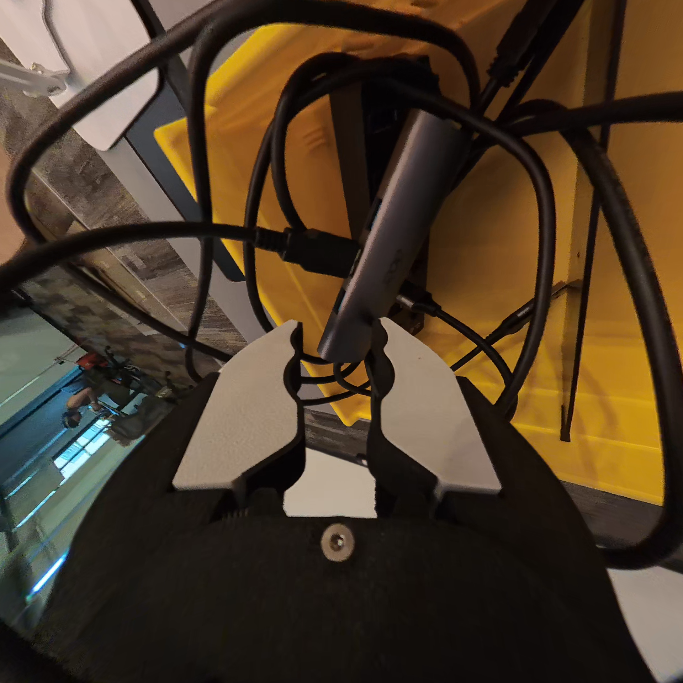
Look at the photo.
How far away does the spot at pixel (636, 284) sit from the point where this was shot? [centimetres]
I'd estimate 6.7 centimetres.

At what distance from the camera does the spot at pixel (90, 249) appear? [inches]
Its depth is about 3.0 inches.

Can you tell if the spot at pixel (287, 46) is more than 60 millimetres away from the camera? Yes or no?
Yes.

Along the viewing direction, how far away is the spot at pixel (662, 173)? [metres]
I'd estimate 0.129 metres.

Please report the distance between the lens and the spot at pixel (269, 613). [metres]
0.042 metres.

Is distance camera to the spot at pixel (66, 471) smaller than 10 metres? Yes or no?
Yes.

